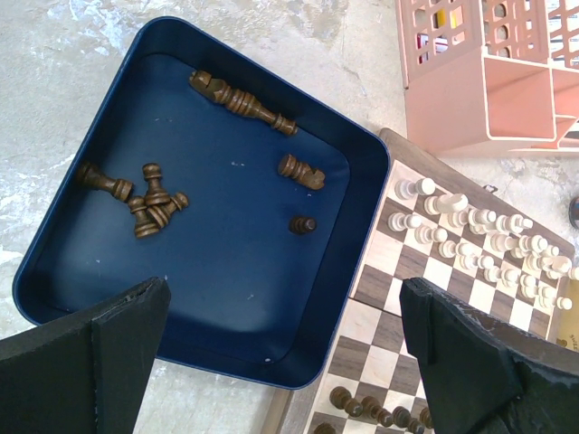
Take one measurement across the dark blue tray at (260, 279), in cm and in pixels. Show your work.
Real span ≈ 19.1 cm
Edge pixels: (77, 155), (348, 292)
Span in pixels = sqrt((348 - 77)^2 + (292 - 155)^2) = 304 px
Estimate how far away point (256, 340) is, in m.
0.29
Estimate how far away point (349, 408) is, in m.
0.28
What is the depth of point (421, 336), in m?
0.13
